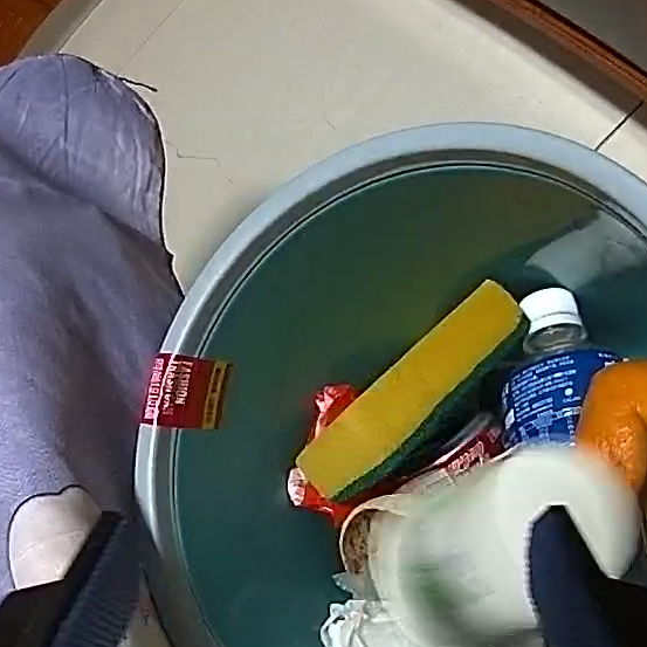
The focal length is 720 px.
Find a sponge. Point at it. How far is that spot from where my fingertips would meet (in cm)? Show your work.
Where the fingertips would meet: pixel (341, 539), depth: about 12.9 cm
Sponge: pixel (413, 403), depth: about 29.4 cm
Ahead = object depth - fingertip depth = 29.4 - 12.9 = 16.5 cm
Right of the fingertips: about 3.1 cm
Down from the fingertips: about -1.1 cm
Total distance = sqrt(ahead^2 + right^2 + down^2) = sqrt(16.5^2 + 3.1^2 + (-1.1)^2) = 16.8 cm
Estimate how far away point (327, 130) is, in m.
0.883
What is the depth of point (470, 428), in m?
0.325
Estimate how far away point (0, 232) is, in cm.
33.2
